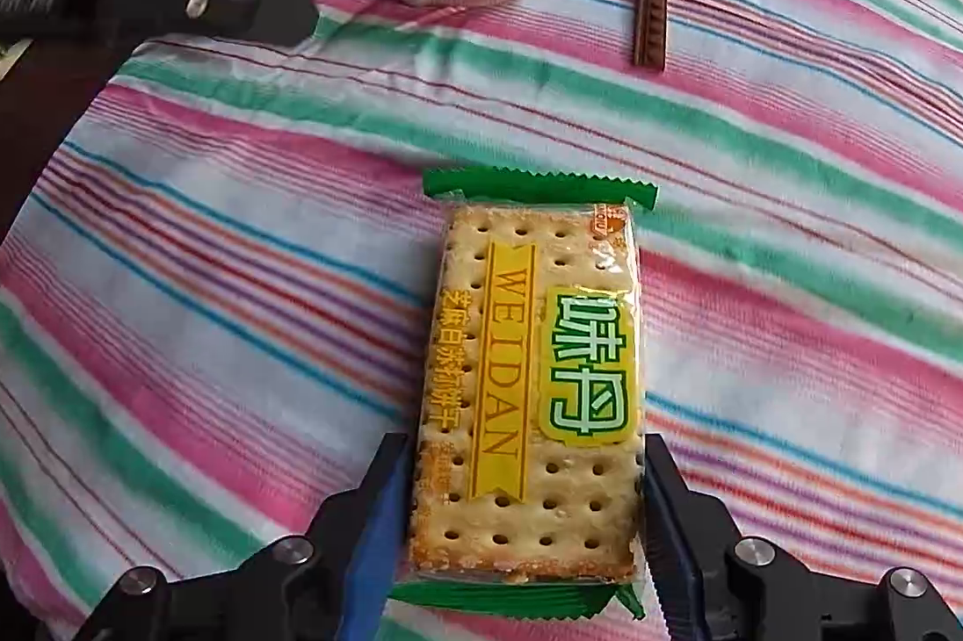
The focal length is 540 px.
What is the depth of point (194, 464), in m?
0.127
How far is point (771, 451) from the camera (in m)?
0.123
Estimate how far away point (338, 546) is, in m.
0.074
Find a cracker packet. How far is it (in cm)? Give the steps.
Pixel: (528, 466)
Edges: (424, 386), (643, 403)
Size in the image = √((643 - 424)² + (403 - 386)²) = 220 px
Actual size ≈ 4.7 cm
Distance from the camera = focal length × actual size / size in the image = 540 × 4.7 / 220 = 11.5 cm
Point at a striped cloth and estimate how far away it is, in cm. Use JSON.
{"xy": [933, 288], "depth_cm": 13.6}
